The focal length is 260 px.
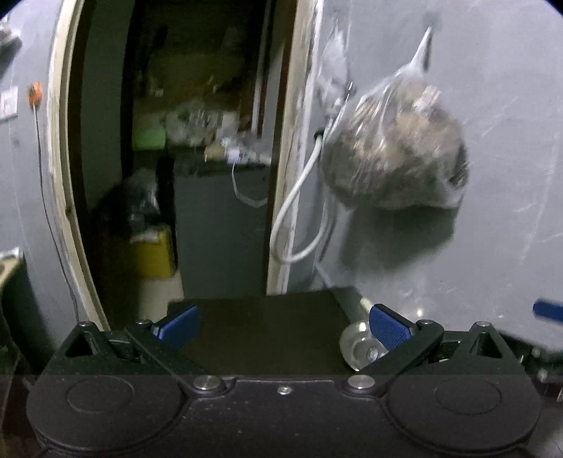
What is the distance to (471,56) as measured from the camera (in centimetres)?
26.4

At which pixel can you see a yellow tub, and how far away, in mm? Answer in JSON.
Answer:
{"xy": [151, 254], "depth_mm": 1555}

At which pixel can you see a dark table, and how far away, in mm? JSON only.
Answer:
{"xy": [264, 334], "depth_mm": 496}

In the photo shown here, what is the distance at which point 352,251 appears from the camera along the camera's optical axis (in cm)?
69.7

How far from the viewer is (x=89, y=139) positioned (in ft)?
3.938

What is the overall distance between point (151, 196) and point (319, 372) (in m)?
1.542

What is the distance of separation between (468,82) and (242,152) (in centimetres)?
104.8

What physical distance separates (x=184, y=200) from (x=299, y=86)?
26.57 inches

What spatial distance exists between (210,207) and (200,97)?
1025 millimetres

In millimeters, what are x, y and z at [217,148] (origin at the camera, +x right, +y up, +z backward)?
(-331, 463, -1193)

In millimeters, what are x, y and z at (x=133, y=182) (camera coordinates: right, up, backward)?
(-1014, 405, -1516)

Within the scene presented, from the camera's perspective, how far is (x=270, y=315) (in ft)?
1.788

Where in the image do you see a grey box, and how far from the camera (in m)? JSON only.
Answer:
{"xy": [218, 218], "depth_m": 1.149}

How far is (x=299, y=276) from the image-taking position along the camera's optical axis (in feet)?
3.157

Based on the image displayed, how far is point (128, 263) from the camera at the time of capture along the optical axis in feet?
5.024

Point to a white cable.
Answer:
(284, 210)

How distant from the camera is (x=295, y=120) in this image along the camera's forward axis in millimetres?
702

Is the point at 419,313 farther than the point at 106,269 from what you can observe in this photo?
No

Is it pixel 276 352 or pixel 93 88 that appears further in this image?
pixel 93 88

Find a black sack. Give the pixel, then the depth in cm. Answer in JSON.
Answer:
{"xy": [140, 197], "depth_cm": 149.9}

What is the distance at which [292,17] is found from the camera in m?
0.573

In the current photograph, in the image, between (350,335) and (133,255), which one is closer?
(350,335)
